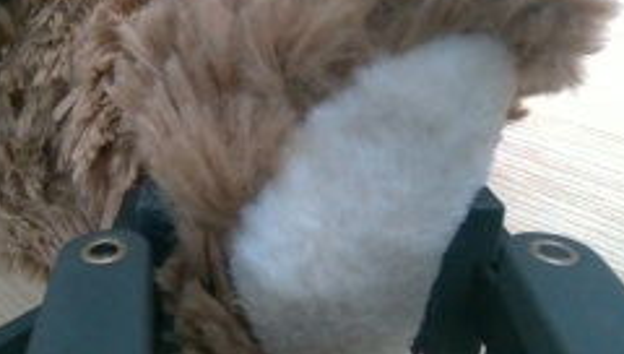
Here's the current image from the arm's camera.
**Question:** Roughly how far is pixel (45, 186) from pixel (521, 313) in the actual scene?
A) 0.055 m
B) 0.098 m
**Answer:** B

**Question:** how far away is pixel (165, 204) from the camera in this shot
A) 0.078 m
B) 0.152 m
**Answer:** A

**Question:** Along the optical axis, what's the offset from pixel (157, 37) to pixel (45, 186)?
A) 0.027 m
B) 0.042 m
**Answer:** B

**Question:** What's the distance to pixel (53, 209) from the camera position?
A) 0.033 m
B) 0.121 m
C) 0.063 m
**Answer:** B

